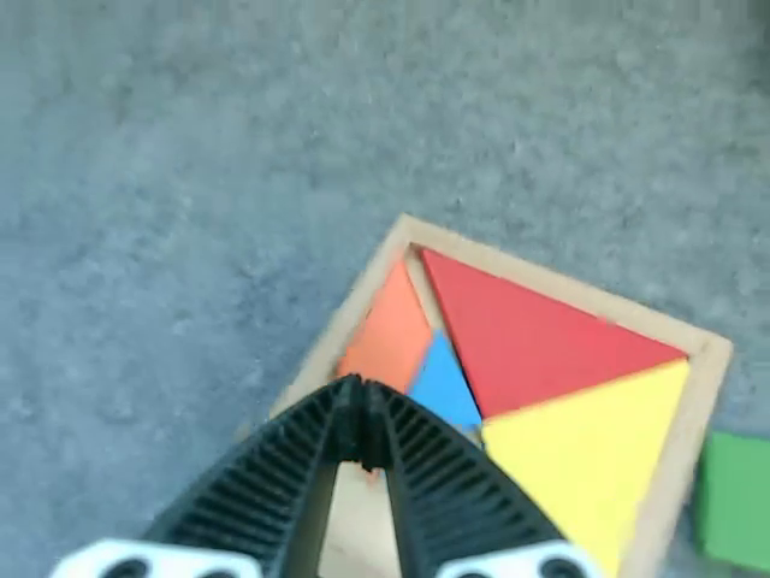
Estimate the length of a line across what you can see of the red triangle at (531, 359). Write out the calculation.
Actual size ≈ 4.1 cm
Endpoints: (511, 411), (555, 300)
Size in the image = sqrt((555 - 511)^2 + (411 - 300)^2) = 119 px
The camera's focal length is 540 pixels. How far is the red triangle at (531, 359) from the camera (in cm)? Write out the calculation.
Depth = focal length * actual size / size in the image = 540 * 4.1 / 119 = 18.6 cm
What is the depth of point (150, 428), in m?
0.188
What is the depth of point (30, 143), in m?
0.258
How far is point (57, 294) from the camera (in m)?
0.218
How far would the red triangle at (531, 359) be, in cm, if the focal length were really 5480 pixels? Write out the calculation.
Depth = focal length * actual size / size in the image = 5480 * 4.1 / 119 = 188.8 cm
